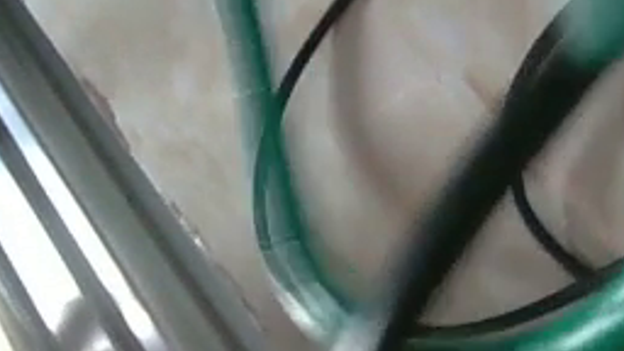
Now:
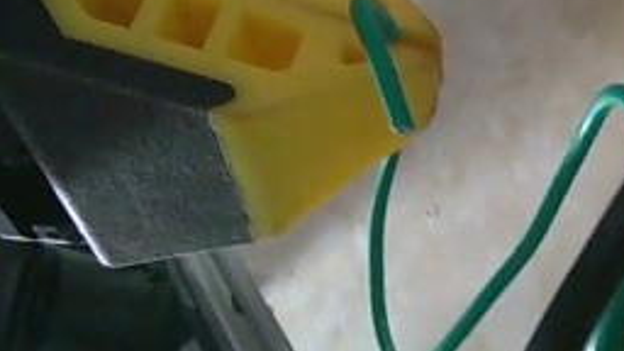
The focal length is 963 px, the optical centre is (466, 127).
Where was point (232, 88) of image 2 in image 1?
out of view
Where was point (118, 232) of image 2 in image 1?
moved
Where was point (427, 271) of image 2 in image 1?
out of view
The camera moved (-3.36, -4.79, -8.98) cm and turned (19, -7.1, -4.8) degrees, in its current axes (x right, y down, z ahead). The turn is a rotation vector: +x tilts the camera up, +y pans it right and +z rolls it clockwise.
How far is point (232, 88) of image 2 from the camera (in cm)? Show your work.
In image 1: out of view, so can't triangulate
Depth by eye ≈ 14.0 cm
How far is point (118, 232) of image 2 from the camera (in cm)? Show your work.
In image 1: it moved, so can't triangulate
Depth by eye ≈ 16.3 cm
